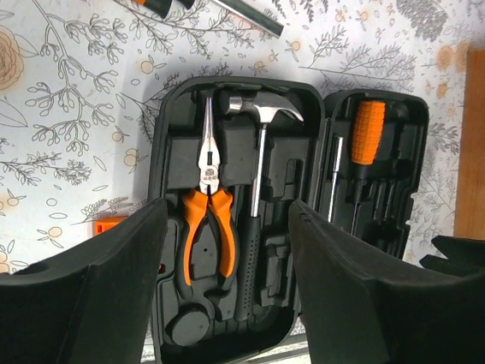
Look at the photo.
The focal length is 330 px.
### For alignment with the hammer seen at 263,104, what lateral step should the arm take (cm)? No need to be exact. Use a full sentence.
Lining my fingers up with the hammer seen at 263,104 takes a sideways move of 3 cm to the right.

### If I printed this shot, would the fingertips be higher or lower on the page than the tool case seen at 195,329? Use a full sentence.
The fingertips are higher in the shot.

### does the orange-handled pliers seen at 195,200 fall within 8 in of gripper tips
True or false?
true

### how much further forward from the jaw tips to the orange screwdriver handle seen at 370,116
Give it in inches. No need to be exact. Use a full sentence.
Depth-wise, along the approach, the orange screwdriver handle seen at 370,116 lies in front of the fingers by 6 in.

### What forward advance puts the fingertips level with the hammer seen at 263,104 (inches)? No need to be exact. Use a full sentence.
The hammer seen at 263,104 lies ahead of the gripper tips, along the gripper axis, by 5 in.

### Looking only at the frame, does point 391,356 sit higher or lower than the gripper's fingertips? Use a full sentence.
Point 391,356 is lower in the frame.

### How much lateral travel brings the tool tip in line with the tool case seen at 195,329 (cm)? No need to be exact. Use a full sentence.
Measured sideways from the fingers, the position of the tool case seen at 195,329 is 3 cm to the left.

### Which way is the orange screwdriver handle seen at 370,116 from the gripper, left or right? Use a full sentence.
To line up with the orange screwdriver handle seen at 370,116, the gripper must shift right.

